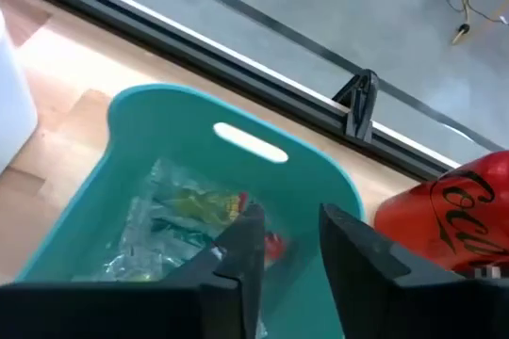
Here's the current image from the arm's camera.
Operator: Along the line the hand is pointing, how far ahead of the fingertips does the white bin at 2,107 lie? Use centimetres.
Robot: 6
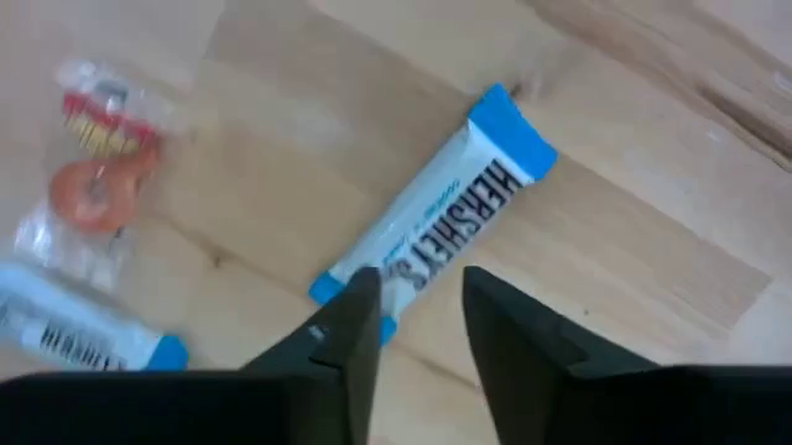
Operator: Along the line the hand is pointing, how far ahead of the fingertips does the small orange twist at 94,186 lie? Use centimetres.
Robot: 4
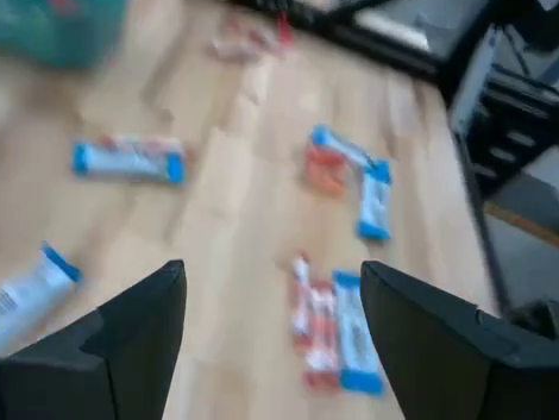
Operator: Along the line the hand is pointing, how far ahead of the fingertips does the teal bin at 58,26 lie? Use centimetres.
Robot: 28
